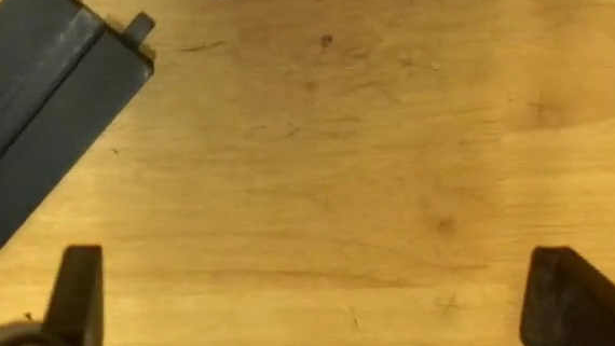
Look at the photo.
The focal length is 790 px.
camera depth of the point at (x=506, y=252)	390 mm
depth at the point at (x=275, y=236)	368 mm
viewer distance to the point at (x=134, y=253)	359 mm
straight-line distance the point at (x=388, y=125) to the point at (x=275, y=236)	72 mm
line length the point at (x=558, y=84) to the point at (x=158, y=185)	176 mm
